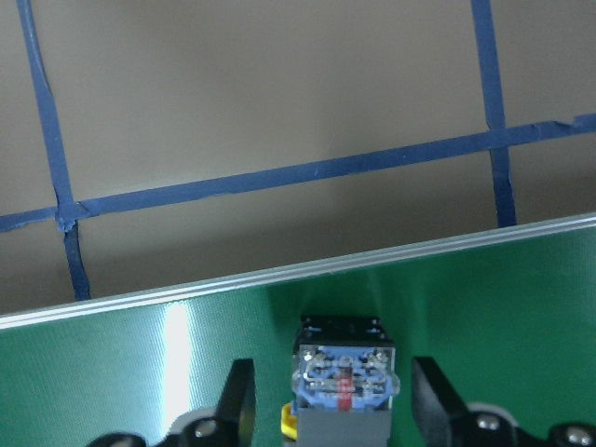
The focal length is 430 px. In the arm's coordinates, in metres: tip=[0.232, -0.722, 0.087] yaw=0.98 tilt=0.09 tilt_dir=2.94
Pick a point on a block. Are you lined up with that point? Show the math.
Block: at (345, 382)
Going straight down, the gripper lands at: (331, 378)
Offset right in the picture ≈ 0.005 m
Offset up in the picture ≈ -0.002 m
Picture right, in the arm's axes = (cos(yaw), sin(yaw)) = (cos(0.98), sin(0.98)) = (0.557, 0.830)
Picture up, in the arm's axes = (-sin(yaw), cos(yaw)) = (-0.830, 0.557)
Move = offset right * picture right + offset up * picture up = 0.005 * (0.557, 0.830) + (-0.002) * (-0.830, 0.557) = (0.004, 0.003) m
Goal = tip + move = (0.232, -0.722) + (0.004, 0.003) = (0.236, -0.719) m
Length of the move = sqrt(0.004^2 + 0.003^2) = 0.005 m
Lined up (within 0.02 m)? 0.005 < 0.02, so yes
